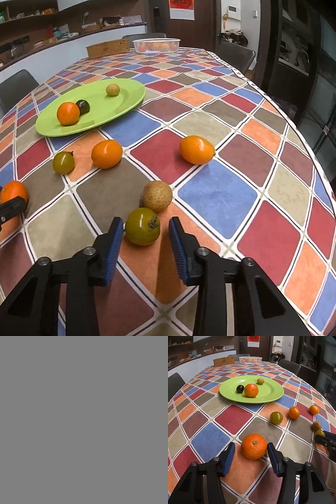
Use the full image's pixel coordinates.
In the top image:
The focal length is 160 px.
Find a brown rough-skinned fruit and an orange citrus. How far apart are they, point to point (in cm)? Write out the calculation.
Brown rough-skinned fruit: at (156, 196), depth ≈ 12.4 cm
Orange citrus: at (106, 154), depth ≈ 15.7 cm
Offset across the image ≈ 6.2 cm
Depth offset = 15.7 − 12.4 = 3.3 cm
Total distance = √(offset across the image² + depth offset²) = √(6.2² + 3.3²) = 7.0 cm
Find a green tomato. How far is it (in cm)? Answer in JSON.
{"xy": [143, 226], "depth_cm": 11.0}
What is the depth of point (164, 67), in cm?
41.8
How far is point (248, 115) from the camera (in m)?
0.230
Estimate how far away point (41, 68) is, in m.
0.957
